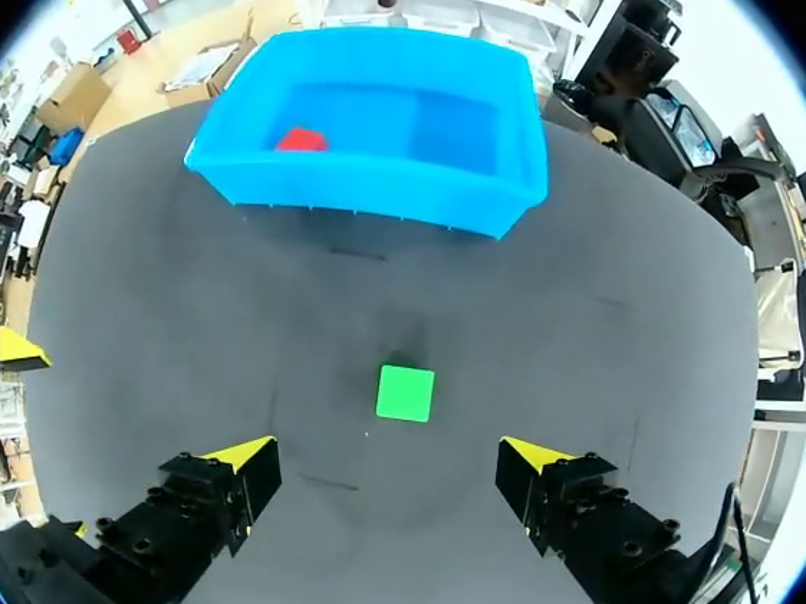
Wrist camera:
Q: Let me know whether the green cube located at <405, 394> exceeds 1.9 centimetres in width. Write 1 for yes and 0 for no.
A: 1
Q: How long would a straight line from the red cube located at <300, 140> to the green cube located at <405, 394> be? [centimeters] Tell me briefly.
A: ~18.8 centimetres
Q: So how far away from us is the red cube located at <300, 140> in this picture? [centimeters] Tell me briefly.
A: It's 17.7 centimetres away.
